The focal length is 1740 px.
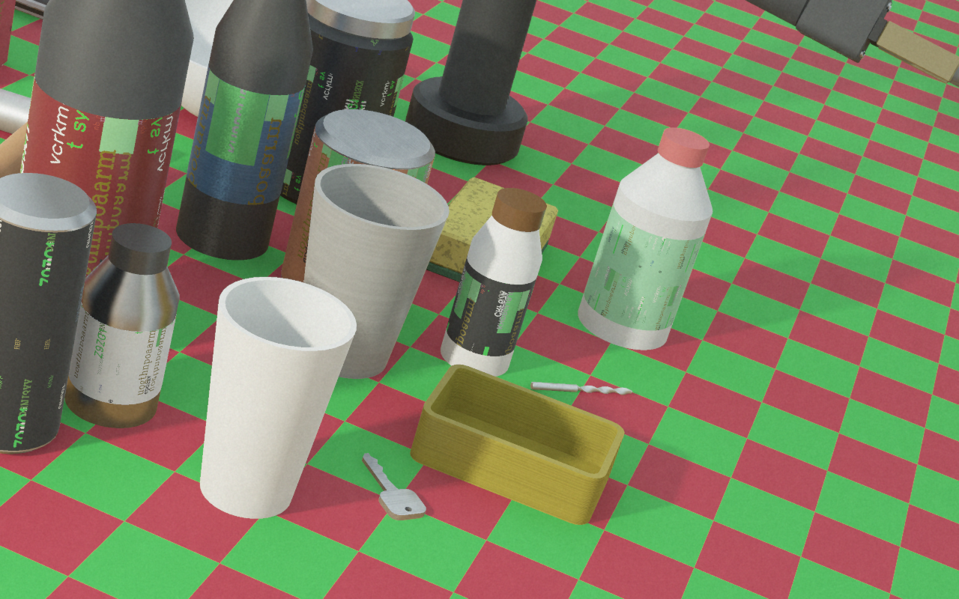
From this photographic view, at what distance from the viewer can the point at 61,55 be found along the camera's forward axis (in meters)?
0.865

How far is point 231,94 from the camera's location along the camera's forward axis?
1.042 m

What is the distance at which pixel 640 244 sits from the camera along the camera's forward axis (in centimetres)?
109.6

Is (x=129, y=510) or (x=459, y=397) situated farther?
(x=459, y=397)

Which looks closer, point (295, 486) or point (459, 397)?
point (295, 486)

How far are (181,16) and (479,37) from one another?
442 millimetres

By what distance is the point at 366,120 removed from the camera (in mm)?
1059

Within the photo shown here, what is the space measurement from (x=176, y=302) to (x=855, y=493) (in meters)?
0.426

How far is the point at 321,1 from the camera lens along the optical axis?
1.125 meters

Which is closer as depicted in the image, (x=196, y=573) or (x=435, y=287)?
(x=196, y=573)

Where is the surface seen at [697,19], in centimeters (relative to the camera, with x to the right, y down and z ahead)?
(22.5, -28.9, 179.6)

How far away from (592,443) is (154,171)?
287 millimetres

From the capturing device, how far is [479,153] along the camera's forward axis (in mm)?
1315

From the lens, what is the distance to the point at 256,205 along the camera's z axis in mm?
1081

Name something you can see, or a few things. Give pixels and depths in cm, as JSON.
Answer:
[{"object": "cup", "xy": [269, 390], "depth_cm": 82.3}, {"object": "bottle", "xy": [496, 284], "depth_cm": 101.8}]

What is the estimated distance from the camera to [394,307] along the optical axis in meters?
0.986

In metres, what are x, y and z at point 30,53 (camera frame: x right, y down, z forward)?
(-0.333, -0.183, 1.290)

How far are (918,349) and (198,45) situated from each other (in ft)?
1.903
